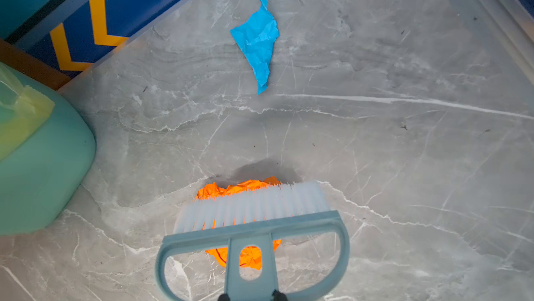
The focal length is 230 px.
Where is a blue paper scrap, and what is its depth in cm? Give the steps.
Position in the image: (256, 34)
Edges: (242, 52), (278, 37)
Apparent size = sqrt((278 - 242)^2 + (52 - 37)^2) = 39 px
Actual size ≈ 4.7 cm
Distance from the camera = focal length * actual size / apparent size = 230 * 4.7 / 39 = 27.7 cm
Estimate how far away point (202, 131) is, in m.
0.299
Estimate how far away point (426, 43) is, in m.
0.233
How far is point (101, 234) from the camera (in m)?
0.324
